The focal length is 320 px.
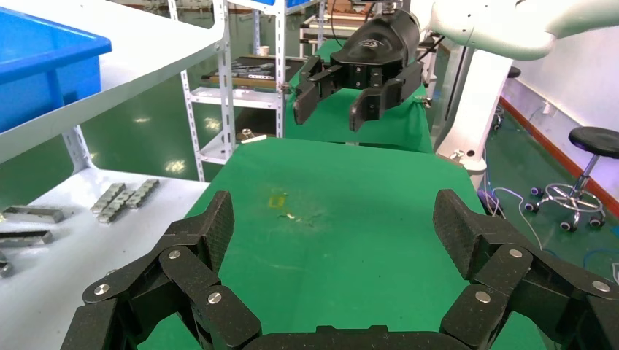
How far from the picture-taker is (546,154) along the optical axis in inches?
104.12

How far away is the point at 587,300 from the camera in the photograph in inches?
3.40

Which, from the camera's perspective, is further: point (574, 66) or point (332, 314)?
point (574, 66)

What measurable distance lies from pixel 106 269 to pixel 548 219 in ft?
7.58

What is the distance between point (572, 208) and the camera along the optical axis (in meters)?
1.94

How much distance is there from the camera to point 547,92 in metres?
2.73

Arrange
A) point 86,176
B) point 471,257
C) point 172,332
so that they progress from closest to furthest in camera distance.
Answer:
point 471,257
point 172,332
point 86,176

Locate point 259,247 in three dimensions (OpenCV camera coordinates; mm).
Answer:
(-83, 112, 519)

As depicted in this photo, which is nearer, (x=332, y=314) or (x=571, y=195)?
(x=332, y=314)

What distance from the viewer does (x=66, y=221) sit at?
0.65m

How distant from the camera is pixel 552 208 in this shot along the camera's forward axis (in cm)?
205.3

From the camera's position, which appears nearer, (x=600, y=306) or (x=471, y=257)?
(x=600, y=306)

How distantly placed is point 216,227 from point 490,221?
0.361ft

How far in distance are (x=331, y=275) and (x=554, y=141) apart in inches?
116.55

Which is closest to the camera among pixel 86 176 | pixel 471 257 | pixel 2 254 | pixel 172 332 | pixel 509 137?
pixel 471 257

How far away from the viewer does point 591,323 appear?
8.4cm

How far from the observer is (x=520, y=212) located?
1.99 metres

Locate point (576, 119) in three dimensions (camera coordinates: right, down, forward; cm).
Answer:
(203.1, -45.7, 240.1)

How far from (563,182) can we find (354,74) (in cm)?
265.5

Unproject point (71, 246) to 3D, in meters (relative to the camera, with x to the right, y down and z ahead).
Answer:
(-0.458, 0.129, 0.602)

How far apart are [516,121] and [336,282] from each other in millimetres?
3449

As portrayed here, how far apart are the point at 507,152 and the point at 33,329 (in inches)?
118.80

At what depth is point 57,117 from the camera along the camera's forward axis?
34.2 centimetres
